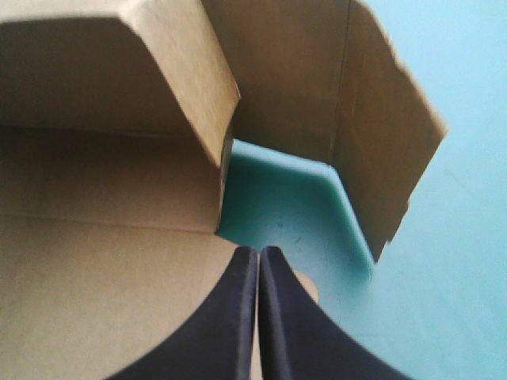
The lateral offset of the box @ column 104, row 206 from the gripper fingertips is one hundred forty-six millimetres to the left.
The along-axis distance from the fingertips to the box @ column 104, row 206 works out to two hundred forty-one millimetres.
